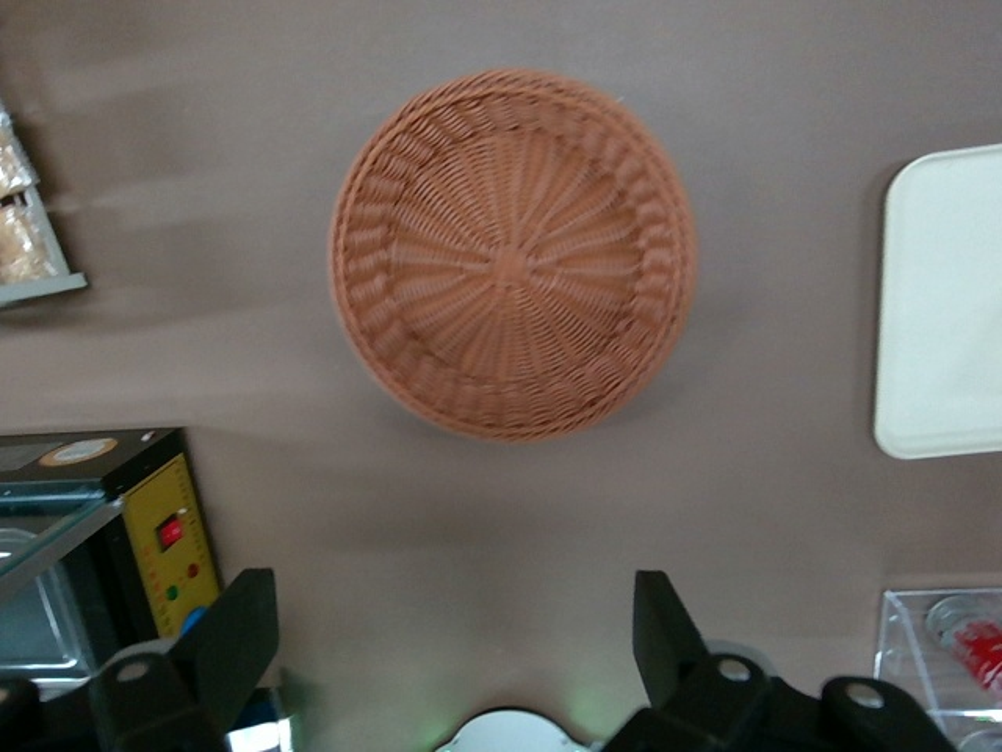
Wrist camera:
- Across, is the basket at (512, 253) bigger than 40 cm?
= no
- The tray at (947, 300) is how far from the camera? Give it in cm. Leave out the unit.
= 52.0
